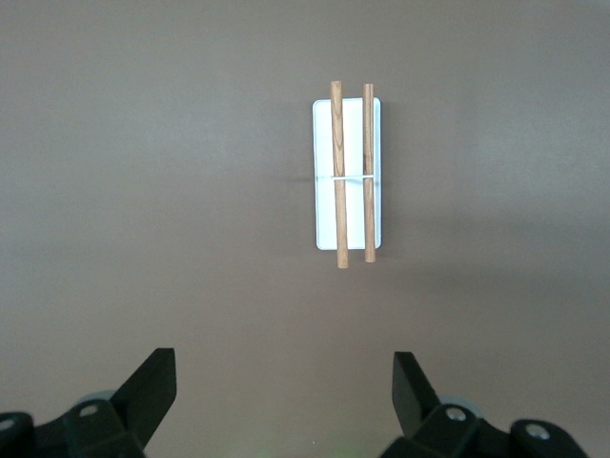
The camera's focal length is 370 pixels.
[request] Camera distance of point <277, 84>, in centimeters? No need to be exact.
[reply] Approximately 59 cm
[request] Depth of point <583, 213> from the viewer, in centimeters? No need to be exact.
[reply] Approximately 59 cm
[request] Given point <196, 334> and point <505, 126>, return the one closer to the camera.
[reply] Point <505, 126>
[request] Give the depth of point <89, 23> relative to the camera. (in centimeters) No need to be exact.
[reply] Approximately 59 cm
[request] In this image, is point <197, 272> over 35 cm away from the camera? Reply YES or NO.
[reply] YES
